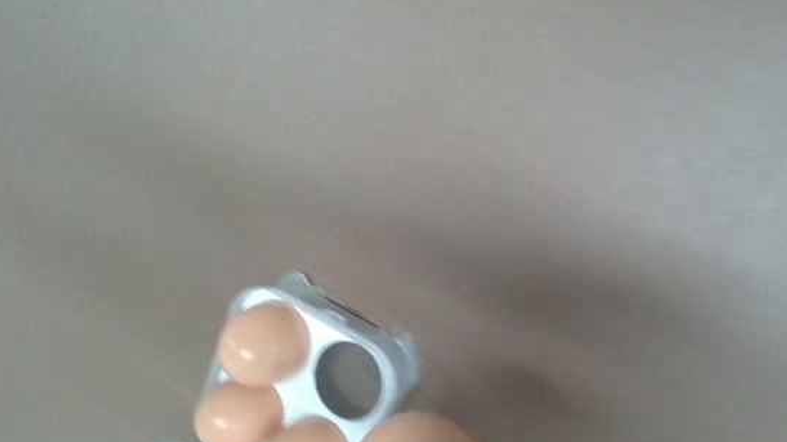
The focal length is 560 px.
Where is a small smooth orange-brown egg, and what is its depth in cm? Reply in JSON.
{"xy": [238, 416], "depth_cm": 28.0}
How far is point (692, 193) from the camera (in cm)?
25.0
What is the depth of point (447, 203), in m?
0.29
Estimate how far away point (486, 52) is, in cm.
27.3
